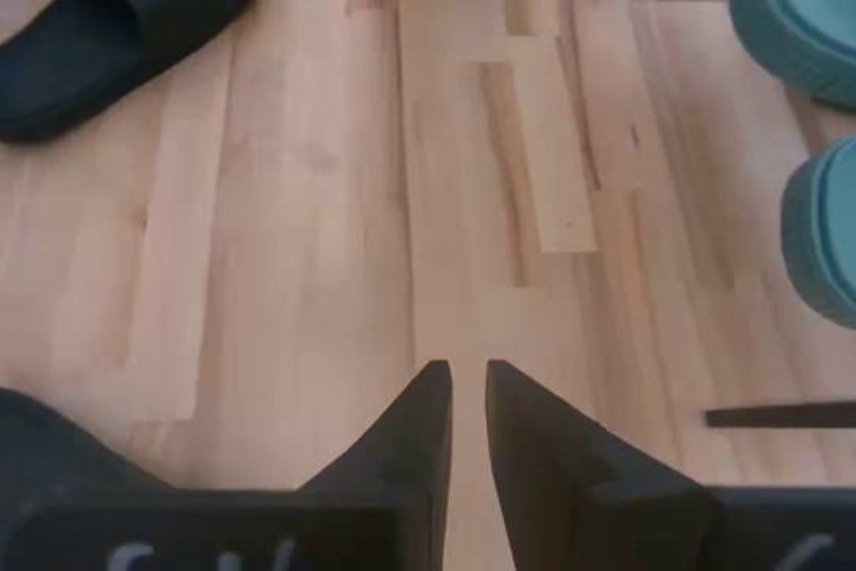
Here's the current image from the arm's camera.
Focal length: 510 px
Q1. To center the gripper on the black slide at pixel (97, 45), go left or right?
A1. left

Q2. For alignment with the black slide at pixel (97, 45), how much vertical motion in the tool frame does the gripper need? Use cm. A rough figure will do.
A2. 9 up

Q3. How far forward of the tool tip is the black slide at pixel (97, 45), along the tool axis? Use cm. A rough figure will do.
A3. 33

